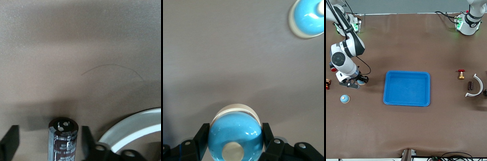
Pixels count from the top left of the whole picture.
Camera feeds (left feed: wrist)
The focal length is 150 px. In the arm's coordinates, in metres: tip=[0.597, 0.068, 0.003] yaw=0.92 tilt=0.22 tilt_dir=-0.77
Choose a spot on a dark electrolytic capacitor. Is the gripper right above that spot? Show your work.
Dark electrolytic capacitor: pixel (63, 148)
Where the gripper would land: (49, 137)
Offset right in the picture ≈ 0.013 m
Offset up in the picture ≈ 0.002 m
Picture right, in the arm's axes = (cos(yaw), sin(yaw)) = (cos(0.92), sin(0.92)) = (0.606, 0.796)
Picture up, in the arm's axes = (-sin(yaw), cos(yaw)) = (-0.796, 0.606)
Move = offset right * picture right + offset up * picture up = 0.013 * (0.606, 0.796) + 0.002 * (-0.796, 0.606) = (0.006, 0.012) m
New position = tip + move = (0.597, 0.068) + (0.006, 0.012) = (0.603, 0.080) m
Distance to move = sqrt(0.006^2 + 0.012^2) = 0.013 m
Lined up (within 0.02 m)? 0.013 < 0.02, so yes
